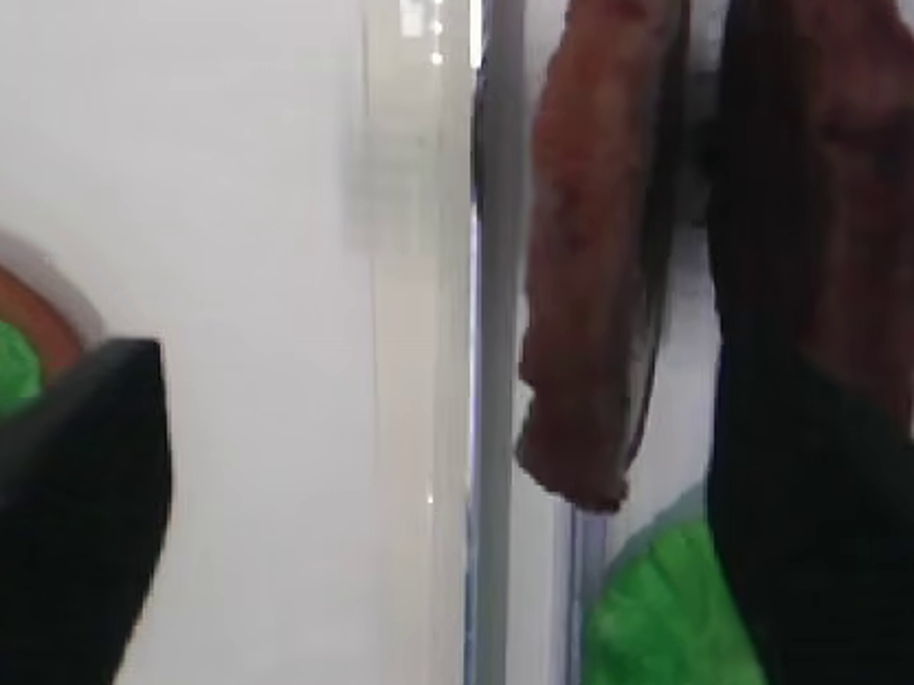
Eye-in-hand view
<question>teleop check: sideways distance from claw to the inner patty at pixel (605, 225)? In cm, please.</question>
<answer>Right 2.2 cm.</answer>
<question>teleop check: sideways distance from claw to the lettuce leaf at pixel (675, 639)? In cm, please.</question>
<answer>Right 5.2 cm.</answer>
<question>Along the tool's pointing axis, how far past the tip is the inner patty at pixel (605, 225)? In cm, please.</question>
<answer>2.6 cm.</answer>
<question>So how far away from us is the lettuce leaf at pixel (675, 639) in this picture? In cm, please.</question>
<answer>23.4 cm.</answer>
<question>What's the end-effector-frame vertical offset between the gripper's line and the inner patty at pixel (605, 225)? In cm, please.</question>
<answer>Up 1.1 cm.</answer>
